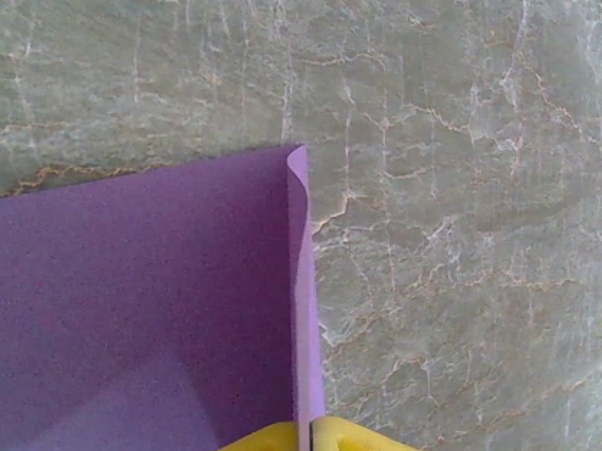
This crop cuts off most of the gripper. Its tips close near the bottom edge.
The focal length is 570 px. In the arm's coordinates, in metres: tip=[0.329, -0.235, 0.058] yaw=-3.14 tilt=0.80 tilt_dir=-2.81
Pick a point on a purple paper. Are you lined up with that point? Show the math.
Purple paper: pixel (72, 341)
Spot straight below the gripper: (193, 373)
Gap right in the image ≈ -0.024 m
Gap up in the image ≈ 0.013 m
Image right, in the arm's axes = (cos(yaw), sin(yaw)) = (cos(-3.14), sin(-3.14)) = (-1.000, -0.002)
Image up, in the arm's axes = (-sin(yaw), cos(yaw)) = (0.002, -1.000)
Move = gap right * image right + gap up * image up = -0.024 * (-1.000, -0.002) + 0.013 * (0.002, -1.000) = (0.024, -0.013) m
Goal = tip + move = (0.329, -0.235) + (0.024, -0.013) = (0.353, -0.248) m
Distance to move = sqrt(0.024^2 + (-0.013)^2) = 0.027 m
Lined up (within 0.02 m)? 0.027 >= 0.02, so no
